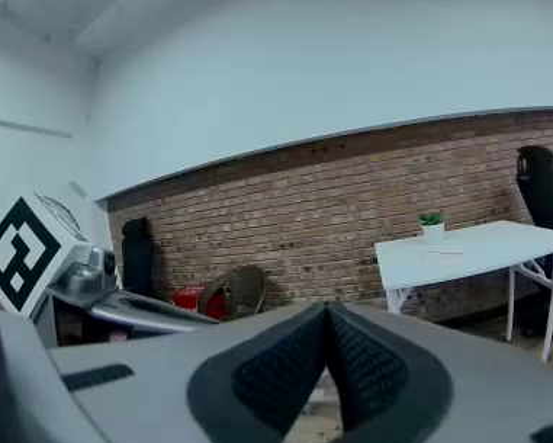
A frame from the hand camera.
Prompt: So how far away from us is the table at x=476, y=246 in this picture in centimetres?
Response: 67.0

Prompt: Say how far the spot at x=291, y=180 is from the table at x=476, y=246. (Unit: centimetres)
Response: 115.0

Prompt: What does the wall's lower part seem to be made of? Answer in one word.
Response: Brick

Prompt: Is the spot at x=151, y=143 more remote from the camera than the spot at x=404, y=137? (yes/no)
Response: yes

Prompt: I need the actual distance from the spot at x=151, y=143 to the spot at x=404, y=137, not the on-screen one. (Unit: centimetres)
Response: 196.7

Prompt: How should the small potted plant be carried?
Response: Upright, by its pot

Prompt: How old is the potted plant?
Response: The photo can't tell how old the plant is.

